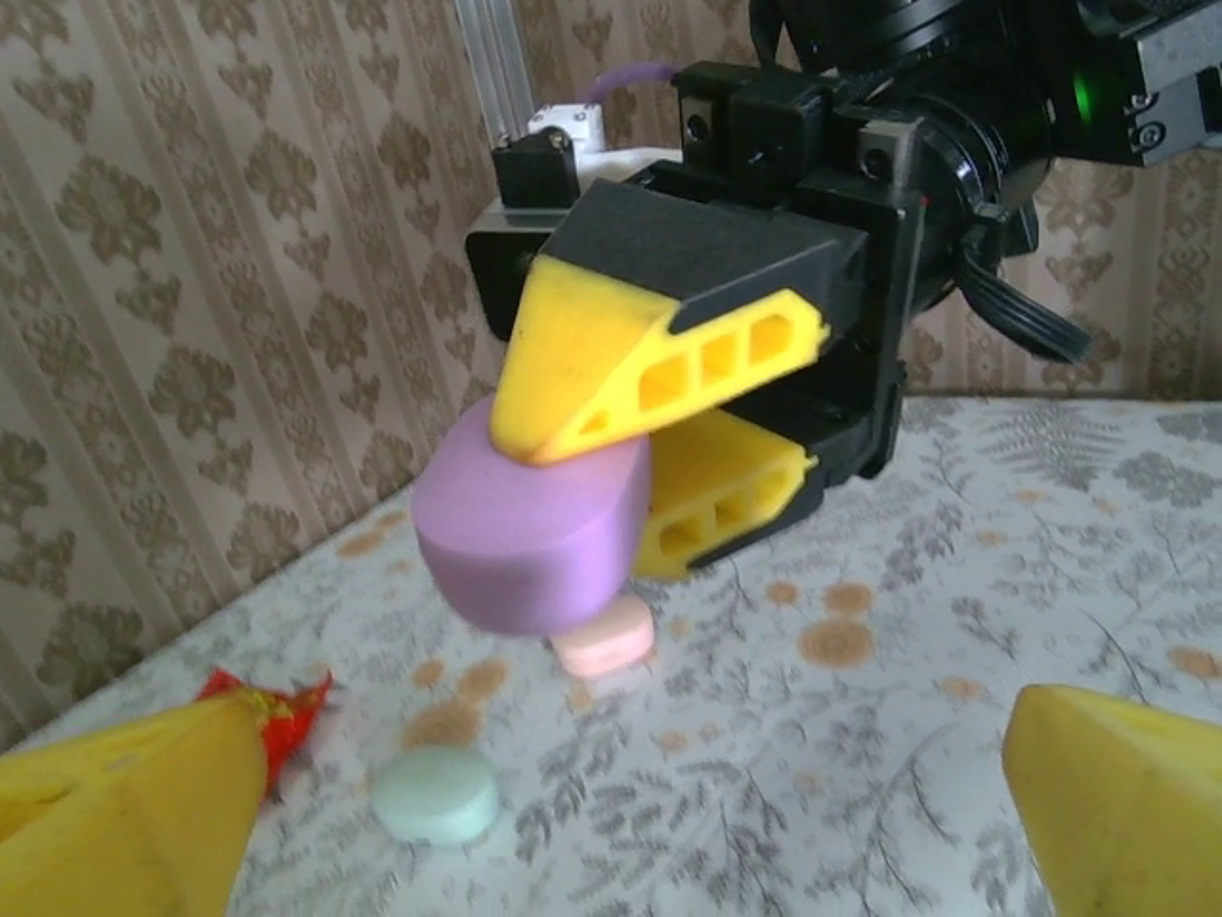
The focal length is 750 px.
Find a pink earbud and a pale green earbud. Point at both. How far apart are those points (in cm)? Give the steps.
Pink earbud: pixel (608, 640), depth ~ 41.0 cm
Pale green earbud: pixel (436, 791), depth ~ 33.2 cm
Gap in the image plane ~ 9.1 cm
Depth gap = 41.0 - 33.2 = 7.8 cm
Distance = sqrt(gap in the image plane**2 + depth gap**2) = sqrt(9.1**2 + 7.8**2) = 12.0 cm
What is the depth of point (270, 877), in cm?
33.8
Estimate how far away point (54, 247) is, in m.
0.485
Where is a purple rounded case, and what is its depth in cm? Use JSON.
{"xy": [526, 545], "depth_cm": 12.0}
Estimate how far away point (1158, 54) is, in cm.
18.3
